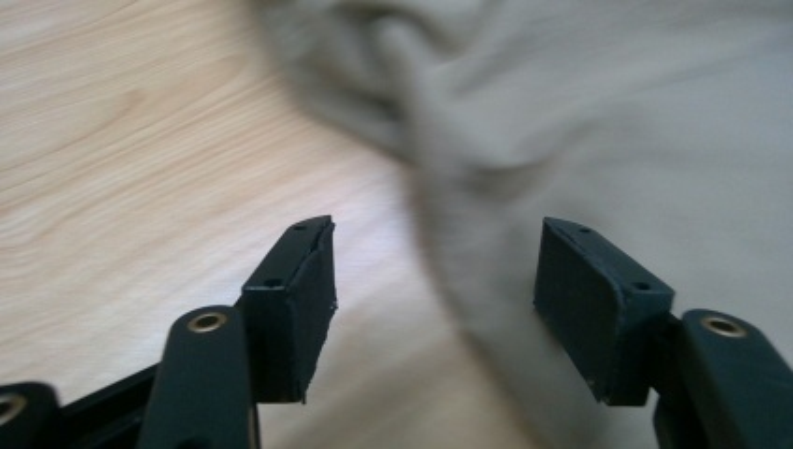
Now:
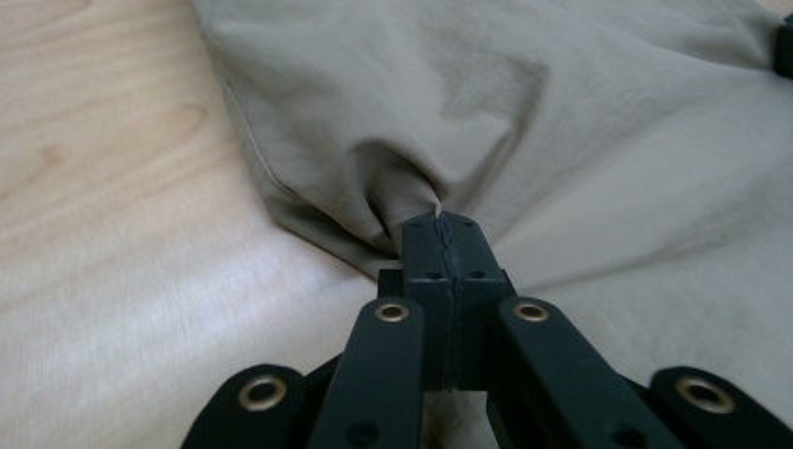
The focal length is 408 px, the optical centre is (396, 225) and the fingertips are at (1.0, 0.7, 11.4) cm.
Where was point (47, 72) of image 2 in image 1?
[128, 40]
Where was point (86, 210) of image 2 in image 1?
[158, 133]
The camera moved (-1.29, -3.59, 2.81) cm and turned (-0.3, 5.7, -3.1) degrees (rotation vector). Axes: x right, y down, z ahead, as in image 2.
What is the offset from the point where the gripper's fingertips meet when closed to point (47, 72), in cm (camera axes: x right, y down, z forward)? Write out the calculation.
In image 1: (128, 40)
Lens distortion: small
Corrected for the turn = (128, 40) rotated by (0.3, -5.7, 3.1) degrees = (76, 7)
Shift in y = 7 − 72 = -65 px
Pixels from centre = 7 − 225 = -218 px
Depth = (focal length × move down − pixels from centre × move ahead) / shift = (408 × (-3.59) − (-218) × 2.81) / (-65) = (-1464.72 − (-612.58)) / (-65) = -852.14 / (-65) = 13.1 cm
Right of the camera ≈ -11.4 cm
Down from the camera ≈ -4.9 cm
Offset = (right, down, depth) − fingertips = (-11.4, -4.9, 13.1) − (1.0, 0.7, 11.4) = (-12.4, -5.6, 1.7) cm
Is that point where the fingertips would close? no
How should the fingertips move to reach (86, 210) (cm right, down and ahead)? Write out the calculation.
In image 1: (158, 133)
Lens distortion: small
Corrected for the turn = (158, 133) rotated by (0.3, -5.7, 3.1) degrees = (106, 110)
Shift in y = 110 − 210 = -100 px
Pixels from centre = 110 − 225 = -115 px
Depth = (focal length × move down − pixels from centre × move ahead) / shift = (408 × (-3.59) − (-115) × 2.81) / (-100) = (-1464.72 − (-323.15)) / (-100) = -1141.57 / (-100) = 11.4 cm
Right of the camera = (x − centre x) × depth / focal length = (86 − 396) × 11.4 / 408 = -8.7 cm
Down from the camera = (y − centre y) × depth / focal length = (210 − 225) × 11.4 / 408 = -0.4 cm
Offset = (right, down, depth) − fingertips = (-8.7, -0.4, 11.4) − (1.0, 0.7, 11.4) = (-9.7, -1.1, 0.0) cm
Is that point where the fingertips would close? no
